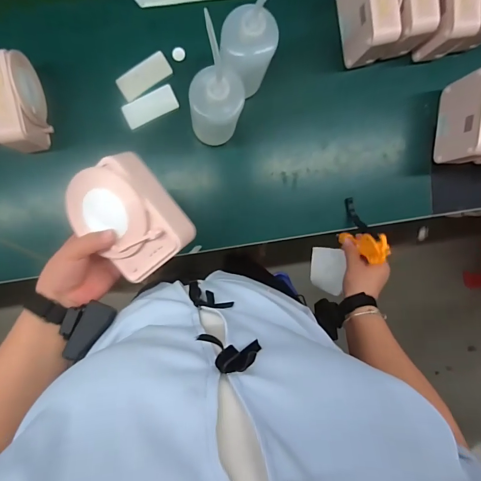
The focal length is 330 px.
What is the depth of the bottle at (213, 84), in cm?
47.1
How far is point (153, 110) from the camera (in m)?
0.565
